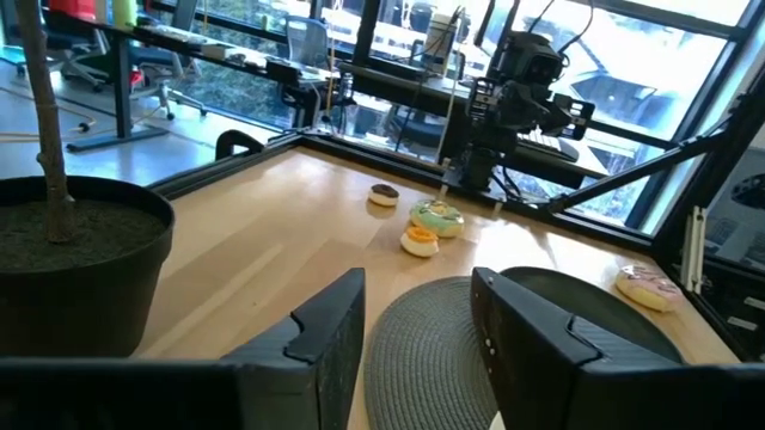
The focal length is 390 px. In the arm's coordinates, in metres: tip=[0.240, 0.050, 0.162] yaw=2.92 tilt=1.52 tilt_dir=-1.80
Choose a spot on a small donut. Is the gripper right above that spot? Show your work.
Small donut: pixel (418, 239)
Where the gripper would land: below the picture
Error right in the picture ≈ 0.070 m
Error up in the picture ≈ 0.359 m
Picture right, in the arm's axes = (cos(yaw), sin(yaw)) = (cos(2.92), sin(2.92)) = (-0.976, 0.220)
Picture up, in the arm's axes = (-sin(yaw), cos(yaw)) = (-0.220, -0.976)
Move = error right × picture right + error up × picture up = 0.070 × (-0.976, 0.220) + 0.359 × (-0.220, -0.976) = (-0.147, -0.335) m
New position = tip + move = (0.240, 0.050) + (-0.147, -0.335) = (0.093, -0.285) m
Length of the move = √((-0.147)² + (-0.335)²) = 0.366 m
Lined up (within 0.02 m)? 0.366 ≥ 0.02, so no
